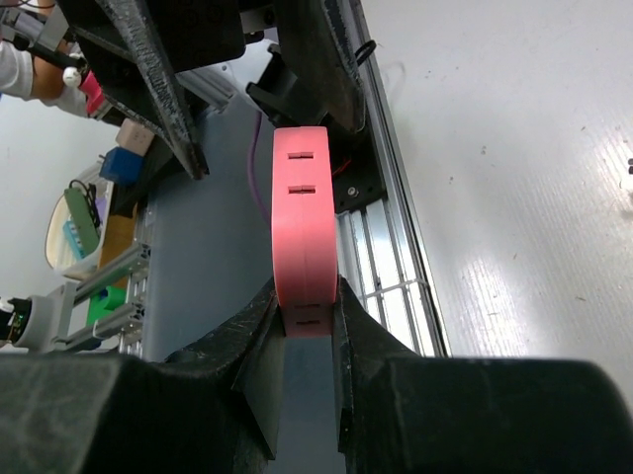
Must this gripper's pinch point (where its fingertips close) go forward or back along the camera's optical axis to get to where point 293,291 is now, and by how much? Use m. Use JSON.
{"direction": "back", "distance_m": 0.048}

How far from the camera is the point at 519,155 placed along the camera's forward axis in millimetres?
360

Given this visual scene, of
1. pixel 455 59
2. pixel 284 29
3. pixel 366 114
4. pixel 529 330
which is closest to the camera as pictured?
pixel 284 29

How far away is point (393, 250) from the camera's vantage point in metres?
0.409

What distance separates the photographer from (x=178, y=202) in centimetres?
73.8

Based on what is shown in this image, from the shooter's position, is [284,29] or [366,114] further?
[366,114]

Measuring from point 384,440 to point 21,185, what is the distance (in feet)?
6.523

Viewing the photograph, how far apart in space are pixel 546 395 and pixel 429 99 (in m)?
0.462

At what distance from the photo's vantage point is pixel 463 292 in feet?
1.153

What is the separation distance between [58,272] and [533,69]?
1.258 m

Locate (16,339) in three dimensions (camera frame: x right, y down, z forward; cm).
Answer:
(-61.7, 20.9, 77.0)

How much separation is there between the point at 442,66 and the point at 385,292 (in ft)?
0.895

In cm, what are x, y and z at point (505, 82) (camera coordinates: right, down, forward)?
(18.6, -15.6, 39.4)

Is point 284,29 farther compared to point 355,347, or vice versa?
point 284,29

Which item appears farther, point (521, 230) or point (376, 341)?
point (521, 230)

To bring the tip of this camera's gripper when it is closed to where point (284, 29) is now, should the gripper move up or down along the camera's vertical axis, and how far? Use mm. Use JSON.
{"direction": "up", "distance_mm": 98}

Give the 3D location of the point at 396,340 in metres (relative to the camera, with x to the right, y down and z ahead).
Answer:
(0.015, 0.022, 0.082)

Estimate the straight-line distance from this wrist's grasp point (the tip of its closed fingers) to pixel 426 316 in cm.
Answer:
24.4

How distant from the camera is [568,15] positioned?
0.376 meters

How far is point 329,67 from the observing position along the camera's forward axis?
0.122m

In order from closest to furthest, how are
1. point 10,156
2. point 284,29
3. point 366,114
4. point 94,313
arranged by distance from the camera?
1. point 284,29
2. point 366,114
3. point 94,313
4. point 10,156

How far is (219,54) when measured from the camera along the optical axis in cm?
16.7

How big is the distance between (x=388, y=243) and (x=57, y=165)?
1.515 m

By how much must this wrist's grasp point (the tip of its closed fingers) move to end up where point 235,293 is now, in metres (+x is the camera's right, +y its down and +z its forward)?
(-0.119, 0.064, 0.396)

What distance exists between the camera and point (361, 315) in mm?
100

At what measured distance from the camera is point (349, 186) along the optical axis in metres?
0.466

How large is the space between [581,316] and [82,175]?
1369 millimetres
